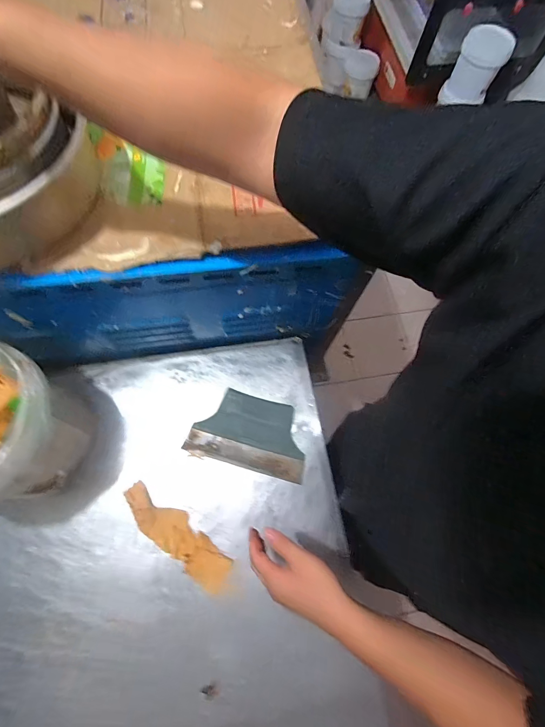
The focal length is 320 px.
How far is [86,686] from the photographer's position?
43.8 centimetres

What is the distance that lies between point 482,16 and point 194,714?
277.4cm

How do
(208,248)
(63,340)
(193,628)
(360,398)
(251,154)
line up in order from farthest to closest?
(360,398) → (63,340) → (193,628) → (208,248) → (251,154)

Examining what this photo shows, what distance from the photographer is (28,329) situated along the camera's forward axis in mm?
469

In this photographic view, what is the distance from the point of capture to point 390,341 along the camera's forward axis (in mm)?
1536

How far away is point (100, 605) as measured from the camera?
46.5 centimetres

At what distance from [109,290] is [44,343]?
19.8cm

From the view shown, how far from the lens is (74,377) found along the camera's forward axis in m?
0.584

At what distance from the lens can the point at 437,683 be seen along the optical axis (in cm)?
28.6

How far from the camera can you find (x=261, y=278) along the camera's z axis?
1.451 feet

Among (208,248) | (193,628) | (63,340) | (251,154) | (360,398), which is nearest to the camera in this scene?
(251,154)

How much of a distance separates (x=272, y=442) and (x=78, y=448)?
0.302m

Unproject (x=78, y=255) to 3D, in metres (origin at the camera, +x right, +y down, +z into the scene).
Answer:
(-0.239, -0.134, 0.389)

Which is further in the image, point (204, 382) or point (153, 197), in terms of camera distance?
point (204, 382)

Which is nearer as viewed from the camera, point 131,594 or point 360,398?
point 131,594

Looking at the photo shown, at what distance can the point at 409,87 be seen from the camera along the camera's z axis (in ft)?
6.227

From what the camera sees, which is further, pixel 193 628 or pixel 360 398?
pixel 360 398

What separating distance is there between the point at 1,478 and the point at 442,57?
8.462ft

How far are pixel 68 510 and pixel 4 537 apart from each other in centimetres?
9.0

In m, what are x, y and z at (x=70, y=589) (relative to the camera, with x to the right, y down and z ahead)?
(-0.299, 0.334, 0.468)

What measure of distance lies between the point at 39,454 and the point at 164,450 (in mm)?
183

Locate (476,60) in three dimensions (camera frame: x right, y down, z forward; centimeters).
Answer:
(98.2, -146.2, 152.5)

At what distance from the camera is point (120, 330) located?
0.508 m
